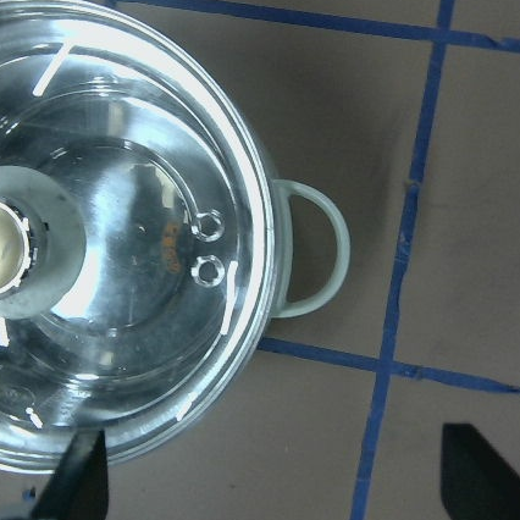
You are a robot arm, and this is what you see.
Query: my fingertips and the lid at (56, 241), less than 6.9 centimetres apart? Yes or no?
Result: no
